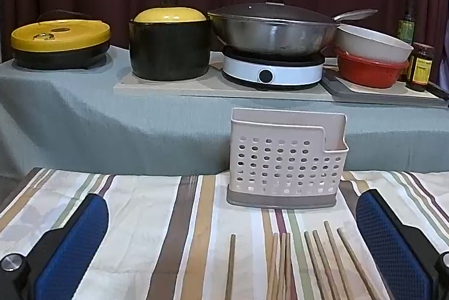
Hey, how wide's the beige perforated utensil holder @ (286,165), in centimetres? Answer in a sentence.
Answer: From the image, the width of the beige perforated utensil holder @ (286,165) is estimated at 18.2cm.
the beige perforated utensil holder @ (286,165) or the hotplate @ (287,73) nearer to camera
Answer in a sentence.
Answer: Of the beige perforated utensil holder @ (286,165) and the hotplate @ (287,73), the lower depth value goes to the beige perforated utensil holder.
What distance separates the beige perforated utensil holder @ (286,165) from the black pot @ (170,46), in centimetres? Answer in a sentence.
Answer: The 3D distance between the beige perforated utensil holder @ (286,165) and the black pot @ (170,46) comes to 40.8cm.
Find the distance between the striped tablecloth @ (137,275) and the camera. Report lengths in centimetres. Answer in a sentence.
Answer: The camera is separated from the striped tablecloth @ (137,275) by 32.4cm.
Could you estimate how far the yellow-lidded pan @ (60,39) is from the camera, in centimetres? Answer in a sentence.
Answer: The range from the camera to the yellow-lidded pan @ (60,39) is 65.4cm.
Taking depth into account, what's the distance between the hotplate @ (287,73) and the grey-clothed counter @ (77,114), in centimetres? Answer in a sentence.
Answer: A straight line from the hotplate @ (287,73) to the grey-clothed counter @ (77,114) would be 47.0cm long.
